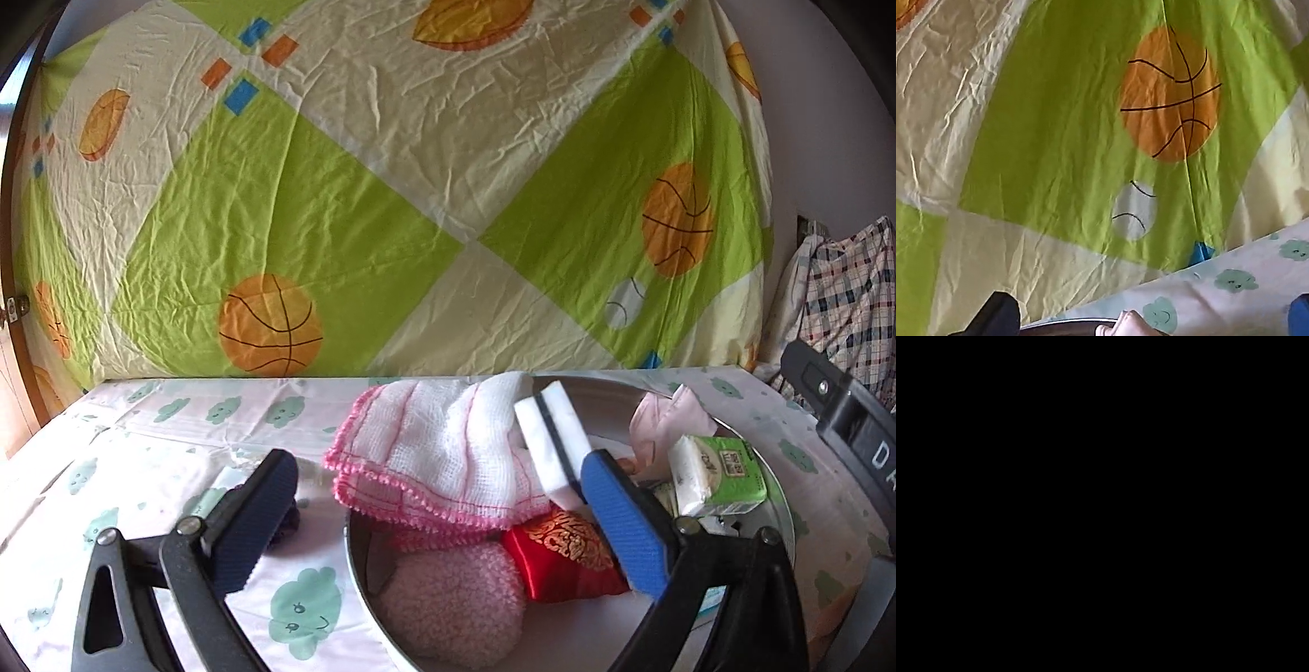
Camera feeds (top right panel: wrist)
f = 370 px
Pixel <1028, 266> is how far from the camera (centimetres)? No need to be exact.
44 centimetres
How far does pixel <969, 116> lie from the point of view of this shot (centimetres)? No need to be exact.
39 centimetres
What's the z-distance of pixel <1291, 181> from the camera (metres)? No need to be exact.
0.44 metres
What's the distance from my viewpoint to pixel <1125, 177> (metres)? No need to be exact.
0.44 metres
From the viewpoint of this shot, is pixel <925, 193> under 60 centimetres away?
yes
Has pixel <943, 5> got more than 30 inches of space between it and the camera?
no
